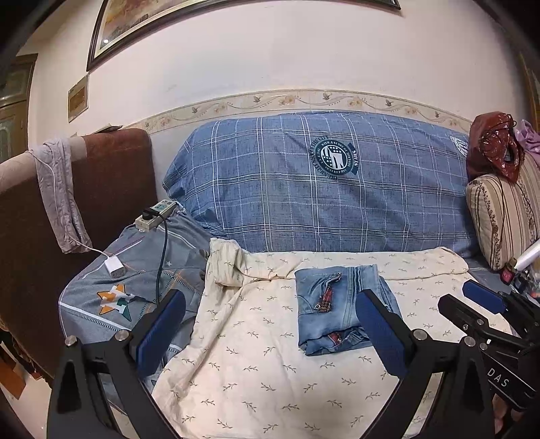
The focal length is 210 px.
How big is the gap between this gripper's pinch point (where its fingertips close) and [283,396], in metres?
0.265

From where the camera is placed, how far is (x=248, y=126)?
0.626 metres

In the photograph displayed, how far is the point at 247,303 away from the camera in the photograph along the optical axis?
1.524 feet

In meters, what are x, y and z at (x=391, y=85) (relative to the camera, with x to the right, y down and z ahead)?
(0.564, -0.677, 0.648)

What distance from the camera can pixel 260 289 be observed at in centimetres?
51.0

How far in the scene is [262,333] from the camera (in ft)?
1.254

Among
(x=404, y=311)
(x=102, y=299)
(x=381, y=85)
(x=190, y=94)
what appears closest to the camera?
(x=102, y=299)

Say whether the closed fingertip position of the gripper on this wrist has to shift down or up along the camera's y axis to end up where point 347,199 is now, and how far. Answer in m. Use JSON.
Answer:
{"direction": "up", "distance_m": 0.135}

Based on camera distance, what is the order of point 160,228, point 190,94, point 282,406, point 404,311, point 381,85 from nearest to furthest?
1. point 282,406
2. point 404,311
3. point 160,228
4. point 381,85
5. point 190,94

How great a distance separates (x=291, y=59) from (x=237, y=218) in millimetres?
746

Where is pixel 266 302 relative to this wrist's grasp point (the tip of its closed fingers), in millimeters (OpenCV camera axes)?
(-5, 127, 334)

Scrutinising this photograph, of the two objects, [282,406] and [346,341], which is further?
[346,341]

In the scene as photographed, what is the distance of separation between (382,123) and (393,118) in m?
0.087

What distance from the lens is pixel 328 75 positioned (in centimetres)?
68.2

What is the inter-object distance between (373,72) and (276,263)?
0.934 metres

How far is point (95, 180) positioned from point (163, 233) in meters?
0.384

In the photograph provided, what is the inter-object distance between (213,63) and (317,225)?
34.46 inches

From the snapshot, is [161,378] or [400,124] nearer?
[161,378]

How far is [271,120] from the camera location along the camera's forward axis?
622 mm

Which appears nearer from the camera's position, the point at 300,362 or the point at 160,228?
the point at 300,362

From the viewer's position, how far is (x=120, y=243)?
1.545ft

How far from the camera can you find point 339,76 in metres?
0.677

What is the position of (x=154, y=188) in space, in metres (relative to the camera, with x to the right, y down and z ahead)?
(-0.591, -0.228, 0.940)

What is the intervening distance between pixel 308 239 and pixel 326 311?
0.291 meters

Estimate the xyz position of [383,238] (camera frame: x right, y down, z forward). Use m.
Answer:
(0.357, 0.016, 0.580)

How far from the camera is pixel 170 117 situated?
0.819m

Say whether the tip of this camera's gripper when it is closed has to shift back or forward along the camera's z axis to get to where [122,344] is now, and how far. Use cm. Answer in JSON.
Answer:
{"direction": "back", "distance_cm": 7.2}
